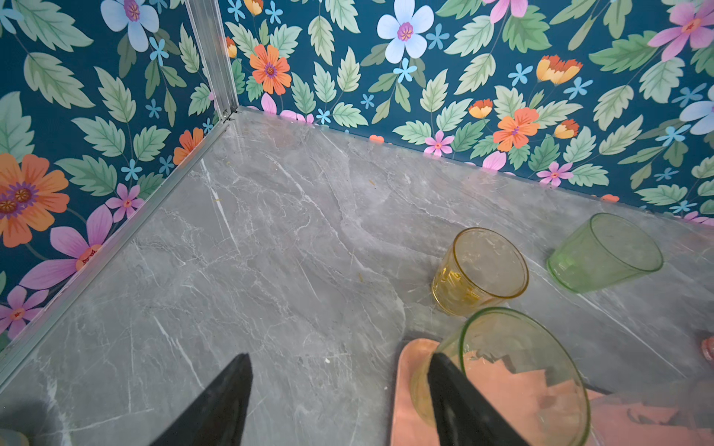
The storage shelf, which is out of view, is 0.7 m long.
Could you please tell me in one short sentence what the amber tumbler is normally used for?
It is normally used for drinking from.
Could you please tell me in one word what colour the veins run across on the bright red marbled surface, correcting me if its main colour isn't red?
Grey
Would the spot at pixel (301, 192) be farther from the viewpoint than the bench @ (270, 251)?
Yes
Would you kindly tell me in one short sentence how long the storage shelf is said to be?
The storage shelf is 0.7 m long.
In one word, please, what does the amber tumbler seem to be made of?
Glass
